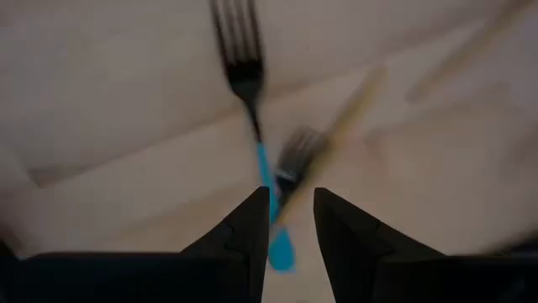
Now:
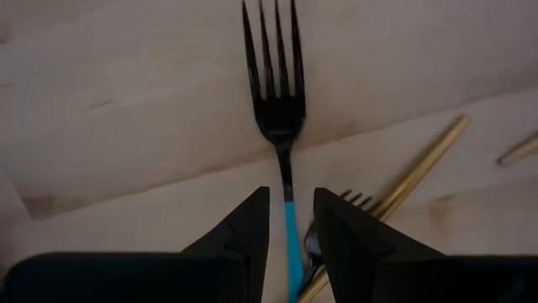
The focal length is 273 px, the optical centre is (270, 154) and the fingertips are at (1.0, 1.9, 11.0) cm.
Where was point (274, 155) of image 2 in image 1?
[245, 108]
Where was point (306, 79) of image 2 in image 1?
[264, 43]
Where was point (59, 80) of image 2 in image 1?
[54, 61]
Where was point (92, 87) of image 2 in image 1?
[86, 65]
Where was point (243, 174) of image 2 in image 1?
[221, 127]
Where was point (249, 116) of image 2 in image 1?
[221, 79]
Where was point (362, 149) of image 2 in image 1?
[311, 97]
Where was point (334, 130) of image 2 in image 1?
[289, 84]
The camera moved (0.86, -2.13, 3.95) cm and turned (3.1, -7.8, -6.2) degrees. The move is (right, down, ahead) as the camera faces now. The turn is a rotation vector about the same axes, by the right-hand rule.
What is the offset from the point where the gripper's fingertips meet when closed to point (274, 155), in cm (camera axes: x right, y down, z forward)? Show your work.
Match in image 1: (245, 108)
Lens distortion: small
With the camera's turn undone = (245, 108) rotated by (-3.1, 7.8, 6.2) degrees = (286, 123)
Parallax in y = 123 - 155 = -32 px
Pixels from centre = 123 - 154 = -31 px
Depth = (focal length * move down - pixels from centre * move ahead) / parallax = (273 * (-2.13) - (-31) * 3.95) / (-32) = (-581.49 - (-122.45)) / (-32) = -459.04 / (-32) = 14.3 cm
Right of the camera = (x - centre x) * depth / focal length = (274 - 270) * 14.3 / 273 = 0.2 cm
Down from the camera = (y - centre y) * depth / focal length = (155 - 154) * 14.3 / 273 = 0.1 cm
Offset = (right, down, depth) - fingertips = (0.2, 0.1, 14.3) - (1.0, 1.9, 11.0) = (-0.8, -1.8, 3.3) cm
Between the fingers? no
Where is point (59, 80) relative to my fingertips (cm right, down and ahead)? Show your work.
Match in image 1: (54, 61)
Lens distortion: small
With the camera's turn undone = (54, 61) rotated by (-3.1, 7.8, 6.2) degrees = (121, 66)
Parallax in x = 121 - 59 = 62 px
Pixels from centre = 121 - 270 = -149 px
Depth = (focal length * move right - pixels from centre * move ahead) / parallax = (273 * 0.86 - (-149) * 3.95) / 62 = (234.78 - (-588.55)) / 62 = 823.33 / 62 = 13.3 cm
Right of the camera = (x - centre x) * depth / focal length = (59 - 270) * 13.3 / 273 = -10.3 cm
Down from the camera = (y - centre y) * depth / focal length = (80 - 154) * 13.3 / 273 = -3.6 cm
Offset = (right, down, depth) - fingertips = (-10.3, -3.6, 13.3) - (1.0, 1.9, 11.0) = (-11.3, -5.5, 2.3) cm
Between the fingers? no
